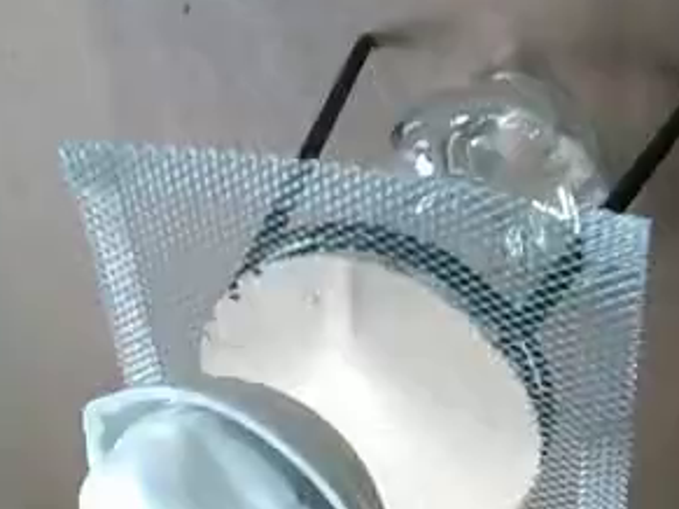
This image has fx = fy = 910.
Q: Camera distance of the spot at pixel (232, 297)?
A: 20.9 cm.
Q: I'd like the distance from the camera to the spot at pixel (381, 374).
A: 20.0 cm.
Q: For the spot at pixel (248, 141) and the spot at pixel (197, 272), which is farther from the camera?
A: The spot at pixel (248, 141).
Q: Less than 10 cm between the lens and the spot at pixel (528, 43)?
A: No.
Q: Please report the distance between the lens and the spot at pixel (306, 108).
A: 32.8 cm.
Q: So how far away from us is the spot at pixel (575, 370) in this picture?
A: 17.9 cm.
